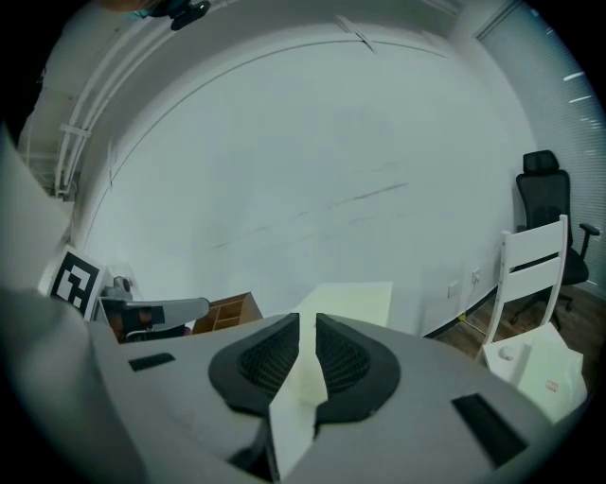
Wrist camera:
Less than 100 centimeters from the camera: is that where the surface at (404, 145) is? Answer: yep
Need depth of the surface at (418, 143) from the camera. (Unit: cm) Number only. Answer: 52.4
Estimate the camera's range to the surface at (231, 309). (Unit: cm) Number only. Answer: 41.7
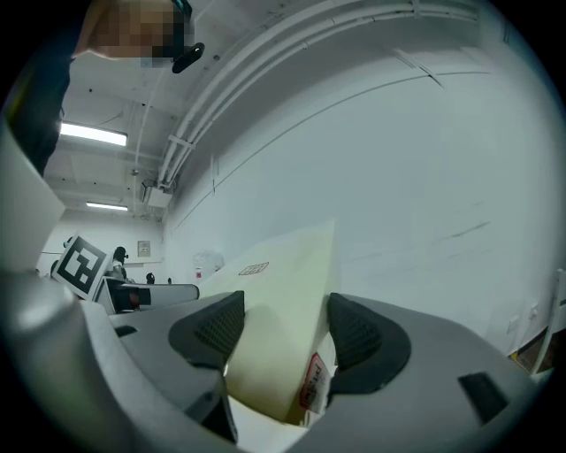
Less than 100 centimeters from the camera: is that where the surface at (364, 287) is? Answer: yep
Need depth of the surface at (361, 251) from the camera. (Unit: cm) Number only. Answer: 65.3
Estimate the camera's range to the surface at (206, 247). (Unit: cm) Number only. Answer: 162.6
